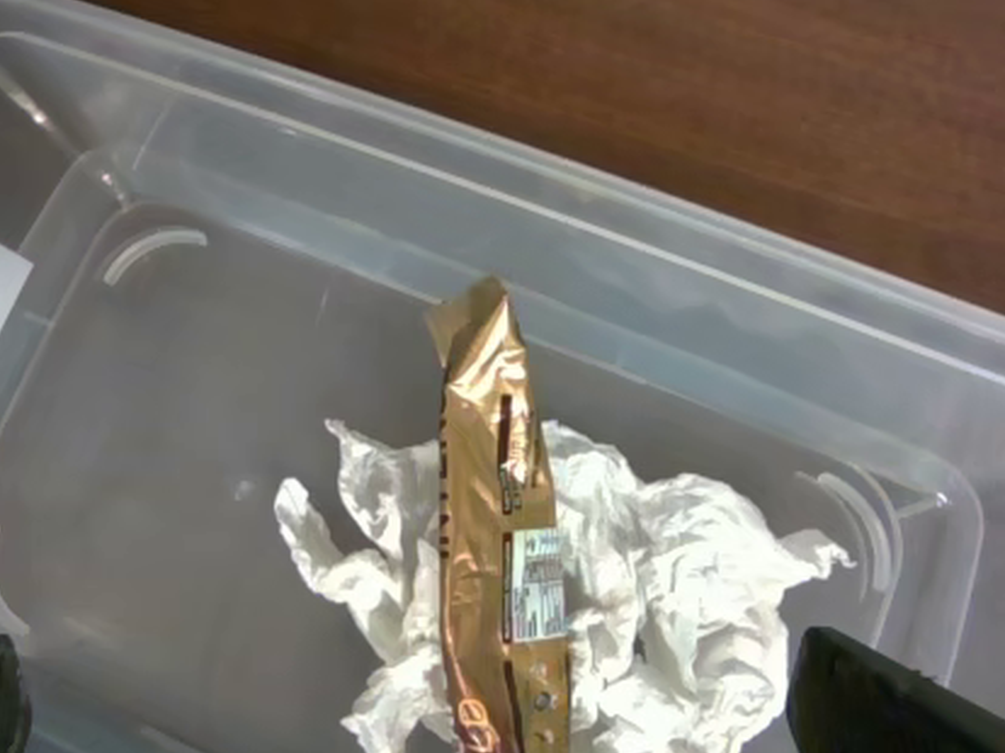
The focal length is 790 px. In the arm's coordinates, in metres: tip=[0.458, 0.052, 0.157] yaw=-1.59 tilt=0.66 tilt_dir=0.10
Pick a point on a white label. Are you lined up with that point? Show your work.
White label: pixel (540, 620)
Where the gripper would land, going straight down: (447, 611)
Error right in the picture ≈ 0.025 m
Error up in the picture ≈ -0.003 m
Picture right, in the arm's axes = (cos(yaw), sin(yaw)) = (cos(-1.59), sin(-1.59)) = (-0.019, -1.000)
Picture up, in the arm's axes = (-sin(yaw), cos(yaw)) = (1.000, -0.019)
Move = error right · picture right + error up · picture up = 0.025 · (-0.019, -1.000) + (-0.003) · (1.000, -0.019) = (-0.003, -0.025) m
Goal = tip + move = (0.458, 0.052) + (-0.003, -0.025) = (0.455, 0.027) m
Distance to move = √((-0.003)² + (-0.025)²) = 0.025 m
Lined up (within 0.02 m)? 0.025 ≥ 0.02, so no
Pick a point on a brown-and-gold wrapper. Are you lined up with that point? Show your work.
Brown-and-gold wrapper: pixel (501, 567)
Where the gripper would land, going straight down: (447, 611)
Error right in the picture ≈ 0.014 m
Error up in the picture ≈ 0.012 m
Picture right, in the arm's axes = (cos(yaw), sin(yaw)) = (cos(-1.59), sin(-1.59)) = (-0.019, -1.000)
Picture up, in the arm's axes = (-sin(yaw), cos(yaw)) = (1.000, -0.019)
Move = error right · picture right + error up · picture up = 0.014 · (-0.019, -1.000) + 0.012 · (1.000, -0.019) = (0.012, -0.014) m
Goal = tip + move = (0.458, 0.052) + (0.012, -0.014) = (0.470, 0.038) m
Distance to move = √(0.012² + (-0.014)²) = 0.018 m
Lined up (within 0.02 m)? 0.018 < 0.02, so yes
